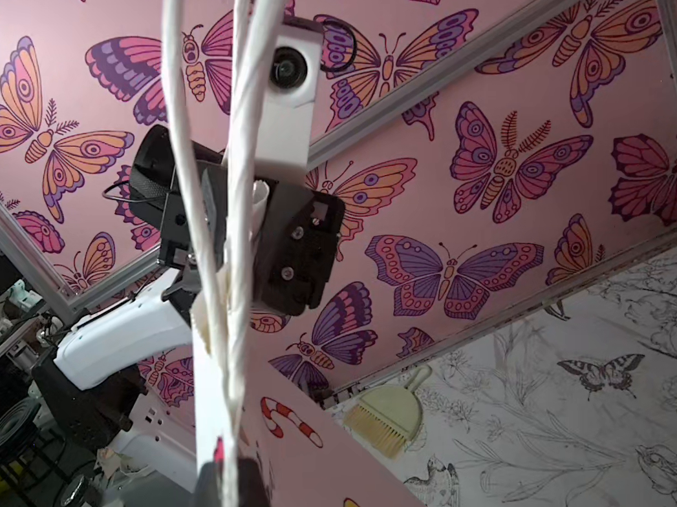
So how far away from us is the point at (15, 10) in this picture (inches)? Estimated at 21.0 in.
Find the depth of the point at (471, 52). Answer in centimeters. The point at (471, 52) sits about 66.6 cm away.
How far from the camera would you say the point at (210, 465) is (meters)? Somewhere near 0.088 m.
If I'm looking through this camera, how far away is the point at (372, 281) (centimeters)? The depth is 82.4 cm.
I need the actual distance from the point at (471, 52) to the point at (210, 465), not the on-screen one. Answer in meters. About 0.683 m, straight-line.
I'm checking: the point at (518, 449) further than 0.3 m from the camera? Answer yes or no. yes
